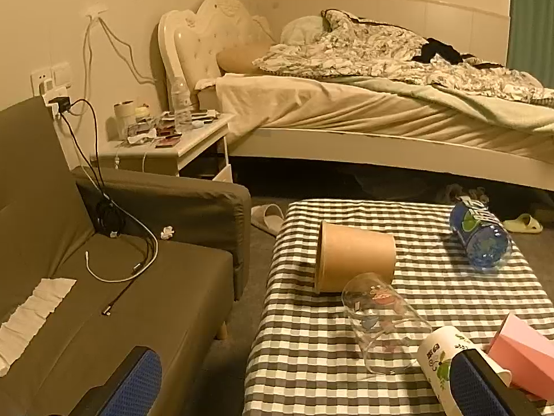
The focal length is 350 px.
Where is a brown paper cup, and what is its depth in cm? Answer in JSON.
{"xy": [347, 252], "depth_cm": 39.2}
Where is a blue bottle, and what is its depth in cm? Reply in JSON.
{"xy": [484, 237], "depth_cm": 45.3}
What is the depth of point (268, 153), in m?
1.53
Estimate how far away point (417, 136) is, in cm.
139.0
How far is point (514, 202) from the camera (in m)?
1.66
